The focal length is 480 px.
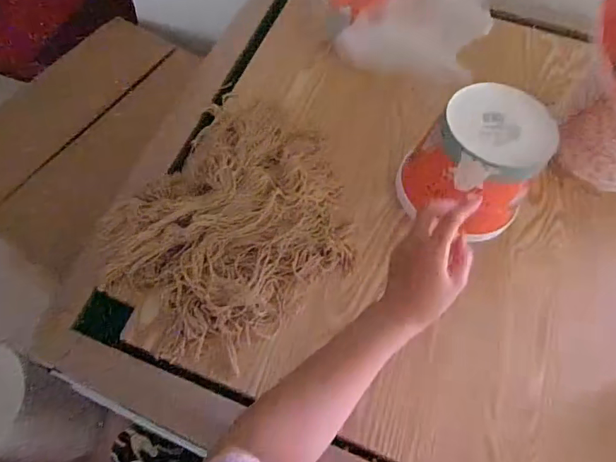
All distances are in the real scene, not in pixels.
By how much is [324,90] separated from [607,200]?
44.3 centimetres

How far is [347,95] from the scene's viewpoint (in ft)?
2.58

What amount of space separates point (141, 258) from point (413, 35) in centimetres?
56.3

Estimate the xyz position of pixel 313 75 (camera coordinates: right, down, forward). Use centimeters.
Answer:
(0.6, -25.5, 78.4)

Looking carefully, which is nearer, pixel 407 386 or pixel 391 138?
pixel 407 386

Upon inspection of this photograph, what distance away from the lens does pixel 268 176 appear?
2.068 feet

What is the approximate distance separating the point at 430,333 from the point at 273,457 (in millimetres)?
247

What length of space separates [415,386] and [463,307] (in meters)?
0.12

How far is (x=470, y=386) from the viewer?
1.924ft

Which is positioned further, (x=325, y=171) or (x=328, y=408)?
(x=325, y=171)

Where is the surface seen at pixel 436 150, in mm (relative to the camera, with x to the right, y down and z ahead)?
(156, -101, 617)

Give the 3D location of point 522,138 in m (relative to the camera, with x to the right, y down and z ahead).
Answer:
(0.248, -0.110, 0.596)

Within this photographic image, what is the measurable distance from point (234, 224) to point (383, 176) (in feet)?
0.84

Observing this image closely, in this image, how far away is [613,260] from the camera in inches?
27.86

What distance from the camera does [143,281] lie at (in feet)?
1.91

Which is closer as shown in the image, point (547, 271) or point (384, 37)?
point (547, 271)

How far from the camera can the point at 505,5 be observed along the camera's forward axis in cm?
84.4

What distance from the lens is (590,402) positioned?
60.5 centimetres

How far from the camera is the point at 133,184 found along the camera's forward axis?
79.0 cm

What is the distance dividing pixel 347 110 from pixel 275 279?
32.7cm

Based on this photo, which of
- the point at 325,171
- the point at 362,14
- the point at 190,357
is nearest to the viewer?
the point at 190,357

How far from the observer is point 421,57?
81.2 centimetres

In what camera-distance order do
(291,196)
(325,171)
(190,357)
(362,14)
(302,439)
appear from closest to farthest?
(302,439)
(190,357)
(291,196)
(325,171)
(362,14)
